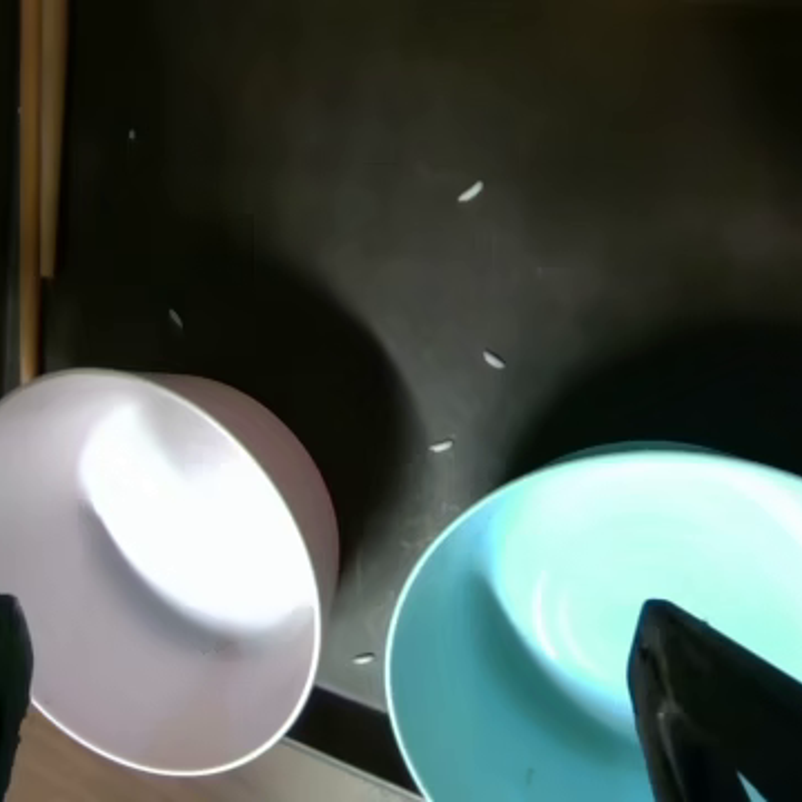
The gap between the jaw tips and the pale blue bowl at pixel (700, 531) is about 129 mm.
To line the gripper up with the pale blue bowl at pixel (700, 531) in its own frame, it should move 95 mm right and 35 mm down.
